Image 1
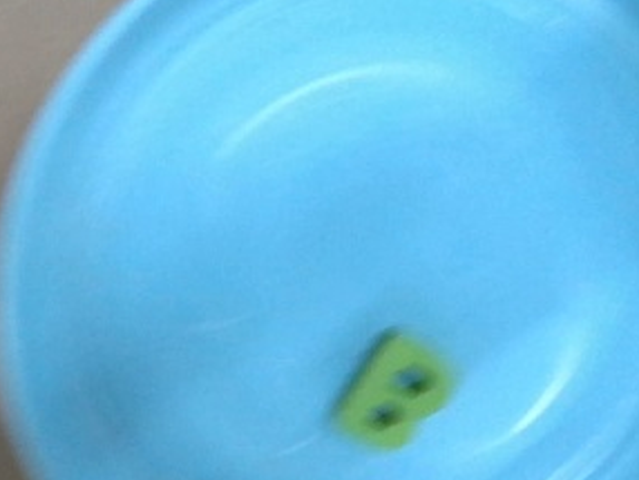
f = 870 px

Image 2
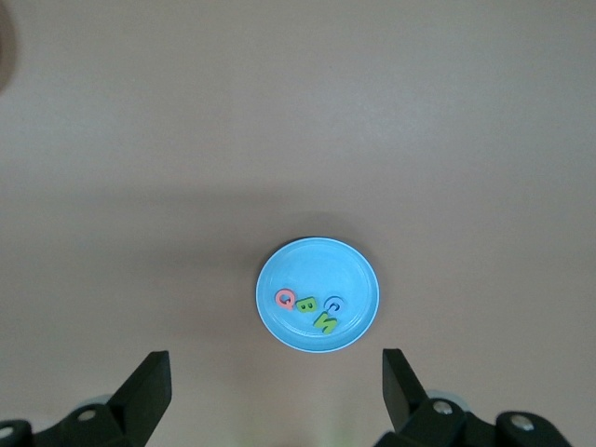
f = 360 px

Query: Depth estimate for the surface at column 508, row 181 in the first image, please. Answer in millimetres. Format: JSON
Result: {"value_mm": 229}
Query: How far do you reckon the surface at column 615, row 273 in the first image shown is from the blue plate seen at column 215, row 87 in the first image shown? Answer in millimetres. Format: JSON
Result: {"value_mm": 118}
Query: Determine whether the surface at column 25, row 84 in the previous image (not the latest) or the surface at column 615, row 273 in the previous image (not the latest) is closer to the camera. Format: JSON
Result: {"value": "surface at column 25, row 84 in the previous image (not the latest)"}
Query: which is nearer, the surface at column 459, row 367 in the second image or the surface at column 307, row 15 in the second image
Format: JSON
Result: {"value": "surface at column 307, row 15 in the second image"}
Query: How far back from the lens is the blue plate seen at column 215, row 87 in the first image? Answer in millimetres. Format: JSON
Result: {"value_mm": 208}
